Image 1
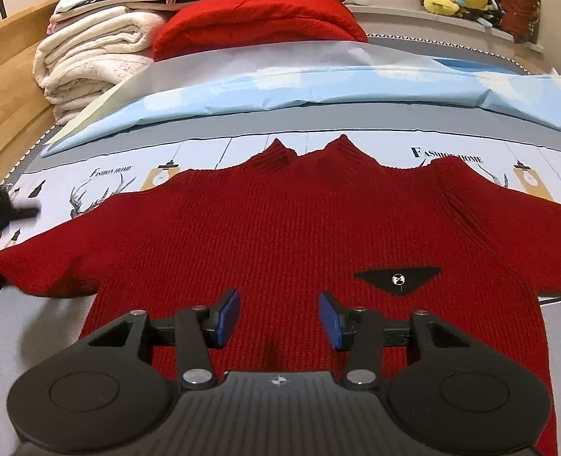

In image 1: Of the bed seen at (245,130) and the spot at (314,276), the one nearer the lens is the spot at (314,276).
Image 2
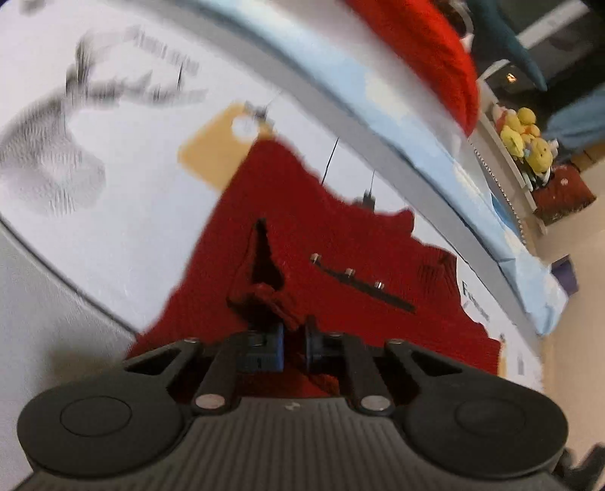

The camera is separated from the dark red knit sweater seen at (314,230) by 0.222 m.
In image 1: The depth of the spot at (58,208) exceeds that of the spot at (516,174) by 0.120 m.
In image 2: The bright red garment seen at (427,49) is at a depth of 0.418 m.
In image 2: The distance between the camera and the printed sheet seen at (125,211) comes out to 0.174 m.
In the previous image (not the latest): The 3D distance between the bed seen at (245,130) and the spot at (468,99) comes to 0.492 m.
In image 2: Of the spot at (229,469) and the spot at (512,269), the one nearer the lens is the spot at (229,469).
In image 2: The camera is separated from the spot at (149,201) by 0.188 m.
